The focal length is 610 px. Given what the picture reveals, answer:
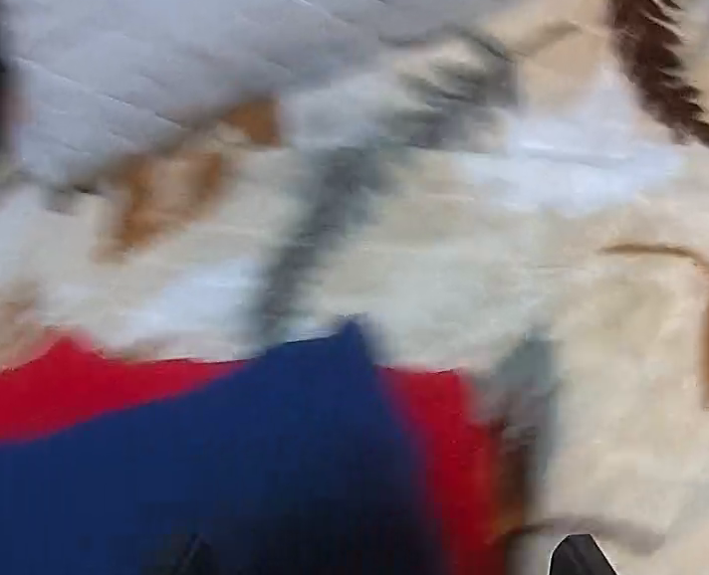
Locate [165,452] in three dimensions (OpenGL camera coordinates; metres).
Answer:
(-0.067, -0.057, -0.203)

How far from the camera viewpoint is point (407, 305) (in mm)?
239

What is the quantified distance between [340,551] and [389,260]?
0.13 m

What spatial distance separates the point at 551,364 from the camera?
0.646 ft

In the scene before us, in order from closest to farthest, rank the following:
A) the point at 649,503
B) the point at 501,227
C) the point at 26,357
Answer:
the point at 649,503
the point at 501,227
the point at 26,357

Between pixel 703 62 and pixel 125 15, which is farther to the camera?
pixel 125 15

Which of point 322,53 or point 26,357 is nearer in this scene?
point 26,357

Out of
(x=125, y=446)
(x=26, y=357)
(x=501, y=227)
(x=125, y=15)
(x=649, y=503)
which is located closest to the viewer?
(x=649, y=503)

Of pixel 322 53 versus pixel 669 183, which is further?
pixel 322 53

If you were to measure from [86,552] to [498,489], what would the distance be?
0.14 meters

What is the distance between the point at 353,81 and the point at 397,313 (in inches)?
5.91

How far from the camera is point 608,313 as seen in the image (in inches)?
7.70

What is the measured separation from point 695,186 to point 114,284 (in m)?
0.29

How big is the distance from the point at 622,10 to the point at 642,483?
24.9 centimetres

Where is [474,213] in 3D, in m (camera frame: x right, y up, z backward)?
(0.049, 0.031, -0.246)

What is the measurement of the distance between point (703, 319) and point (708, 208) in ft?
0.15

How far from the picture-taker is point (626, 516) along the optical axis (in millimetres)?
157

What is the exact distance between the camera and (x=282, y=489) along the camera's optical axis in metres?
0.18

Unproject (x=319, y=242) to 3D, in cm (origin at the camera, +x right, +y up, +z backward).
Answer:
(-1.6, 2.1, -28.3)

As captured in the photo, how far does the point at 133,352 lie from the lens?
275 millimetres

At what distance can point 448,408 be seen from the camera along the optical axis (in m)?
0.19

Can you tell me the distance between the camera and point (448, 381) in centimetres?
19.3

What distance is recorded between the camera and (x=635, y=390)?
180 mm
